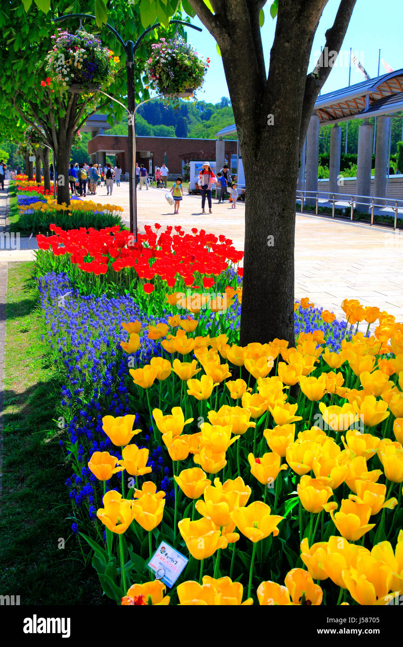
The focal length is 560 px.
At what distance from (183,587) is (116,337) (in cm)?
338

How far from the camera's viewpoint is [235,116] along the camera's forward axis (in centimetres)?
361

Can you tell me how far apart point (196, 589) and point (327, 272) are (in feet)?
29.4

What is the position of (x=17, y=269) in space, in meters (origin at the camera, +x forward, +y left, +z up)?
(10.30, 3.41, 1.00)

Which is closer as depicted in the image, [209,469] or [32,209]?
[209,469]

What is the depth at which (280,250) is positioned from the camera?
3.58 m

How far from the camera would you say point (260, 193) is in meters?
3.54

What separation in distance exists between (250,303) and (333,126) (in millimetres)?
26226

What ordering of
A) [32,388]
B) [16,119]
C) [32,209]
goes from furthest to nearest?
[16,119]
[32,209]
[32,388]

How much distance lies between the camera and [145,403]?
3252mm

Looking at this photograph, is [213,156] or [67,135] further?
[213,156]

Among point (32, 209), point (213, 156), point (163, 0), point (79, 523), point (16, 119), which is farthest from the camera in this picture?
point (213, 156)

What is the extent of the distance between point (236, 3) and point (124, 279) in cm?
379

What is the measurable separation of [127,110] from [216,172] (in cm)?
2879

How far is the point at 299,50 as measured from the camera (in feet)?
10.9

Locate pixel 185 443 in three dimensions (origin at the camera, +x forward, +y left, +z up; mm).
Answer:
(1810, 51, -389)

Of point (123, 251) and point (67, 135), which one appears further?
point (67, 135)

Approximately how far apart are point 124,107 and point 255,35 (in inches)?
283

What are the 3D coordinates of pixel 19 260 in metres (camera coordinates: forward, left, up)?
(11.30, 3.70, 1.27)

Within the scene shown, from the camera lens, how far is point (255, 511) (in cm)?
143

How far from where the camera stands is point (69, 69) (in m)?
8.82

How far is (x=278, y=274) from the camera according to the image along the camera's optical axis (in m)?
3.61

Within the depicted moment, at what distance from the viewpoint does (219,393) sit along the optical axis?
11.0 ft
